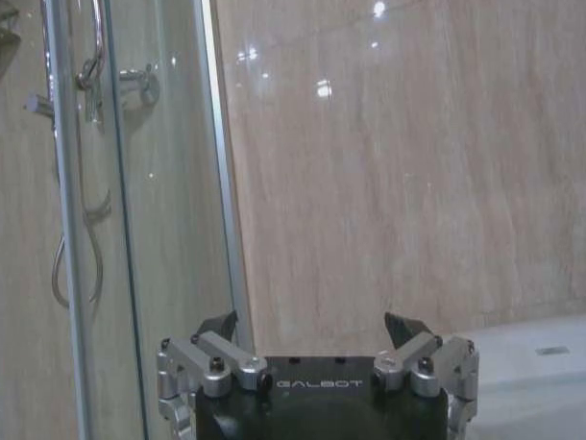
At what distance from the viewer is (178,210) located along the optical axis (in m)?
0.630

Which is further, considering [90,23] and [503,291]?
[503,291]

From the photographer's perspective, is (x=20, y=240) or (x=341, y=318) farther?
(x=20, y=240)

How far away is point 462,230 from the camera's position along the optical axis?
70.7 centimetres

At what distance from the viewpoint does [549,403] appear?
0.355 m

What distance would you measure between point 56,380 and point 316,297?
2.526 feet

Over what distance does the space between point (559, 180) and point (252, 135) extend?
2.386ft

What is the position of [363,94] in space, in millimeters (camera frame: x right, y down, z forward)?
(178, -238, 787)

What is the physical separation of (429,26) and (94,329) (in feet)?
2.758

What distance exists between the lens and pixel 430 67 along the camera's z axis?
0.756 m

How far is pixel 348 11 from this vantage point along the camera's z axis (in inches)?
32.01

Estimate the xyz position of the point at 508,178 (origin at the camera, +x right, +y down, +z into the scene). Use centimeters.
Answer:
(49.1, -7.1, 69.2)

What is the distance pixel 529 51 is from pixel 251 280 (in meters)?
0.782

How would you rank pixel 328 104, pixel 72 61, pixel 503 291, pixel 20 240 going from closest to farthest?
1. pixel 72 61
2. pixel 503 291
3. pixel 328 104
4. pixel 20 240

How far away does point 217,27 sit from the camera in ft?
2.870

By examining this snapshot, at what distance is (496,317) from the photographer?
0.669m

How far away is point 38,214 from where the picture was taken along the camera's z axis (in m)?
0.926

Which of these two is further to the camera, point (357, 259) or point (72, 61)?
point (357, 259)

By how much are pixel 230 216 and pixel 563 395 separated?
2.216ft

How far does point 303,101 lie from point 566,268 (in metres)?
0.665

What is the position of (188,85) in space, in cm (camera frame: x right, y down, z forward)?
(-25.3, -24.4, 75.7)

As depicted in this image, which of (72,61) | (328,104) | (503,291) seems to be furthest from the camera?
(328,104)

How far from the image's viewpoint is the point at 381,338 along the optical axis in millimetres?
718
